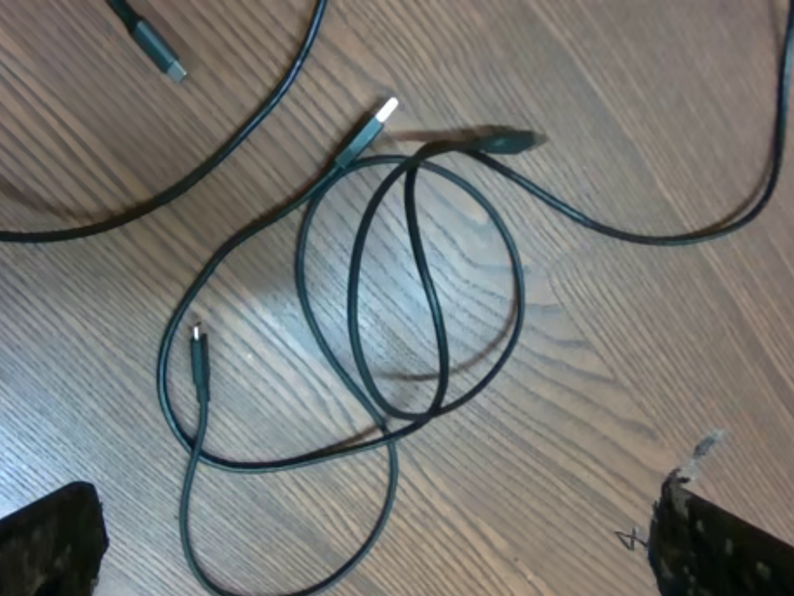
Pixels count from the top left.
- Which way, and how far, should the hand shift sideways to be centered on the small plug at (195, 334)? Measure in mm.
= 88 left
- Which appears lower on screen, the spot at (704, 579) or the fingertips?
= the spot at (704, 579)
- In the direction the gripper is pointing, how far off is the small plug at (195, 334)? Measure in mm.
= 166
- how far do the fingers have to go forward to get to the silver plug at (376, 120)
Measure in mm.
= 208
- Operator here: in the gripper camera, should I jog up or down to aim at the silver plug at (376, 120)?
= up
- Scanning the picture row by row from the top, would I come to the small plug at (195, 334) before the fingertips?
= yes
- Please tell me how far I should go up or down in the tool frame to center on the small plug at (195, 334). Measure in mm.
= 55 down
